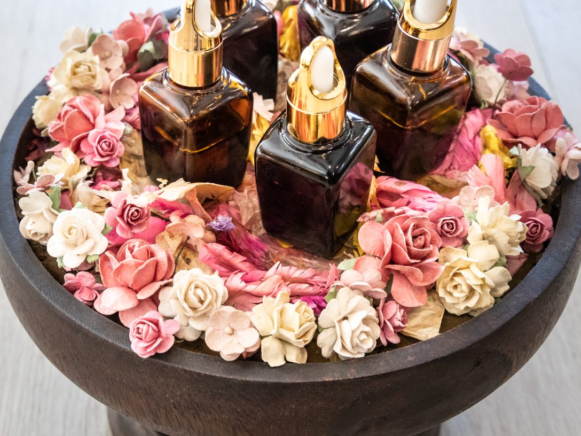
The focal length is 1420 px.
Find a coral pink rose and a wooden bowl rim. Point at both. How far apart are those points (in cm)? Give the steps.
Coral pink rose: pixel (405, 255), depth ≈ 49.8 cm
Wooden bowl rim: pixel (259, 368), depth ≈ 48.6 cm
Gap in the image plane ≈ 6.5 cm
Depth gap = 49.8 - 48.6 = 1.2 cm
Distance = √(gap in the image plane² + depth gap²) = √(6.5² + 1.2²) = 6.6 cm
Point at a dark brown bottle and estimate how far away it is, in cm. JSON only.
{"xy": [314, 160], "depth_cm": 50.0}
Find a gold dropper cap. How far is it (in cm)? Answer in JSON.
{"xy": [315, 103], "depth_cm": 49.0}
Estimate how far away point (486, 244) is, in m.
0.498
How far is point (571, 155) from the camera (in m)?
0.534
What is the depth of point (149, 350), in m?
0.489
